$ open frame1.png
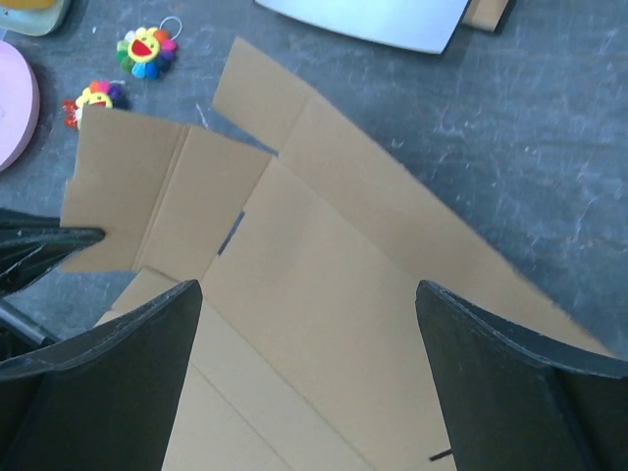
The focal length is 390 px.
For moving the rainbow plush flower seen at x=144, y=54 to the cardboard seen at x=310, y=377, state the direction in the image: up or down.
Down.
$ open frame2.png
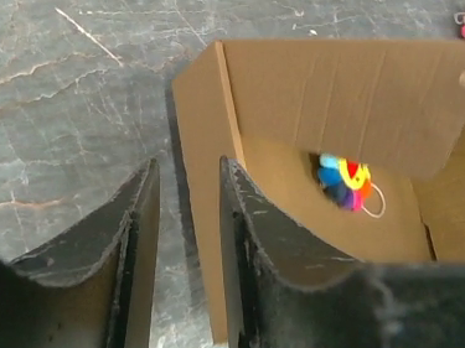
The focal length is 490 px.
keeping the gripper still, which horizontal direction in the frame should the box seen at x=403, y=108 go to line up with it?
Left.
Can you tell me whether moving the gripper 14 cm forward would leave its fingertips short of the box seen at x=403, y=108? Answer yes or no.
No.
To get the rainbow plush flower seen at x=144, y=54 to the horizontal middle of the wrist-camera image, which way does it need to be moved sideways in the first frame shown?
Right.
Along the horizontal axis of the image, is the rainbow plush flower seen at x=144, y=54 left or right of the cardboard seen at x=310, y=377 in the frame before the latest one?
Left.
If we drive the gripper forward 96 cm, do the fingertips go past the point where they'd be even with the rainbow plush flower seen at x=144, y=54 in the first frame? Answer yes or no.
Yes.
